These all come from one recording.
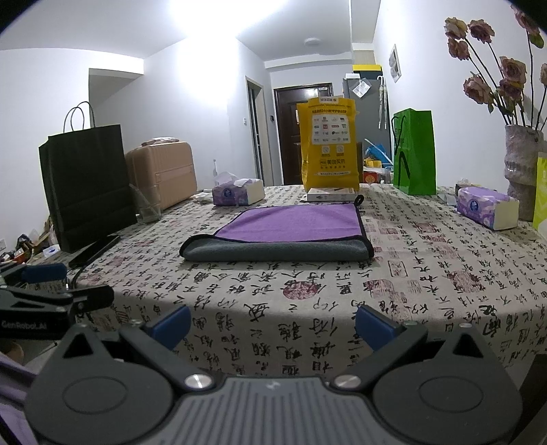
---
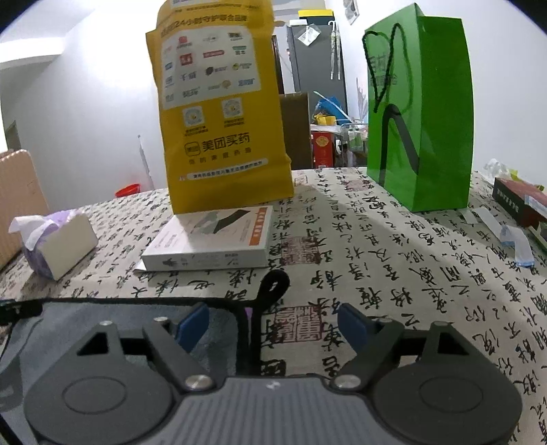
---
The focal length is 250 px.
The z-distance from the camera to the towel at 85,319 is 0.18 metres.
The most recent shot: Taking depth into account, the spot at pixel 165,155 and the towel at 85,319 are 0.22 metres apart.
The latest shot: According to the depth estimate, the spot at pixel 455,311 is 0.15 metres from the camera.
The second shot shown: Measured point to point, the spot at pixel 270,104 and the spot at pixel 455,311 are 0.30 metres apart.
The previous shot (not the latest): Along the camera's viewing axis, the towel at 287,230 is 0.48 metres out.
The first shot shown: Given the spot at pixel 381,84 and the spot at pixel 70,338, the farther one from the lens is the spot at pixel 381,84.
